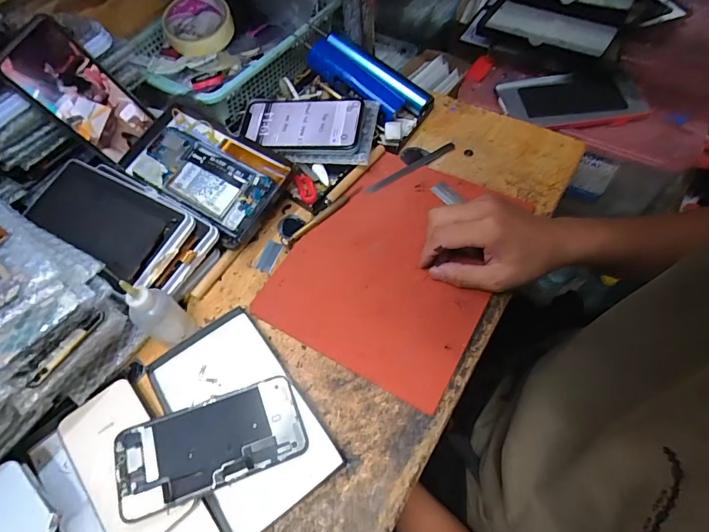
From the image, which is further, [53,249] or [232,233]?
[232,233]

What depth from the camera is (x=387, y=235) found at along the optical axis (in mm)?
464

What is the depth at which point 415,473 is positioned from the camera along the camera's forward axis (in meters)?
0.347

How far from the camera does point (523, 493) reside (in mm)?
391

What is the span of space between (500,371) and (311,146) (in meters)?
0.357

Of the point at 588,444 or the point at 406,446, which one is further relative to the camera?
the point at 406,446

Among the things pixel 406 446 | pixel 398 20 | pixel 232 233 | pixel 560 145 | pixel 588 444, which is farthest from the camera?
pixel 398 20

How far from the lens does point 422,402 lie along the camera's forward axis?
0.374 meters

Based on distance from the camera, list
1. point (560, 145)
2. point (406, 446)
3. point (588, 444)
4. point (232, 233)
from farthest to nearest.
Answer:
1. point (560, 145)
2. point (232, 233)
3. point (406, 446)
4. point (588, 444)

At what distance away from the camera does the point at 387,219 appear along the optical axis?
47.5 centimetres

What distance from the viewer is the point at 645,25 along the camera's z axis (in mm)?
654

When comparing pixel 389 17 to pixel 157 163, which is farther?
pixel 389 17

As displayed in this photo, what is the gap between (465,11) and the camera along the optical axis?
2.788 feet

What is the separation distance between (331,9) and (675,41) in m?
0.517

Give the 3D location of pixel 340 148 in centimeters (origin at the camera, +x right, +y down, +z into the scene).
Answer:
(-1.6, -13.2, 48.4)

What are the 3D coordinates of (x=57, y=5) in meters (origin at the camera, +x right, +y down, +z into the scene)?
(-0.333, -0.292, 0.484)

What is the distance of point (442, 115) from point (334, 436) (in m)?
0.418

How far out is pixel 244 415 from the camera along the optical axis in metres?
0.369

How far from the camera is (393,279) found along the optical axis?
0.435 m

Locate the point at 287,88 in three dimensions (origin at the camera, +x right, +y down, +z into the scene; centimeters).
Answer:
(-8.7, -22.8, 55.6)

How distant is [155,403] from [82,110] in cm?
30.9

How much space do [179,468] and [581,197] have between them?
620 millimetres

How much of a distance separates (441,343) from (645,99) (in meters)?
0.465
